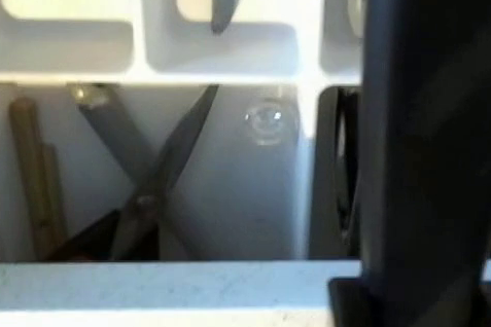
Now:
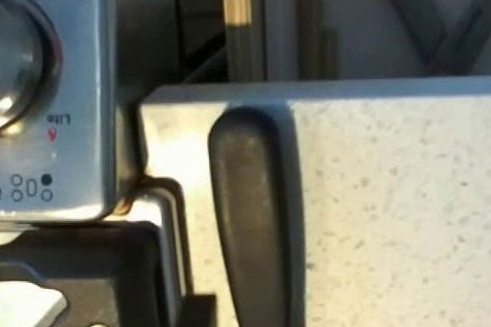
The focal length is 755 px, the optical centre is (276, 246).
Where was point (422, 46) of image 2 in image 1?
[130, 170]
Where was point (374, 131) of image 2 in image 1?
out of view
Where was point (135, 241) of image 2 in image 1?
out of view
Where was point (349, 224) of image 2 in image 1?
out of view
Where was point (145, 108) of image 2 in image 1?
out of view
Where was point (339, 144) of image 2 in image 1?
out of view
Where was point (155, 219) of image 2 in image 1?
out of view
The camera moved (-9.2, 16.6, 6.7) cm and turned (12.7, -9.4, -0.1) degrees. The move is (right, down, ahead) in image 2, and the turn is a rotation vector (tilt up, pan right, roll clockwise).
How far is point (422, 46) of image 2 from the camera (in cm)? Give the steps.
Match in image 1: (130, 170)
Lens distortion: small
Corrected for the turn = (130, 170) rotated by (-12.7, 9.4, 0.1) degrees = (256, 338)
Parallax in y = 338 - 46 = 292 px
Pixels from centre = 338 - 246 = 92 px
Depth = (focal length × move down - pixels from centre × move ahead) / parallax = (755 × 16.6 - 92 × 6.7) / 292 = (12533 - 616.4) / 292 = 11916.6 / 292 = 40.8 cm
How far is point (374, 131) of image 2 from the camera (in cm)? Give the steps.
Match in image 1: out of view, so can't triangulate
Depth by eye ≈ 28.9 cm
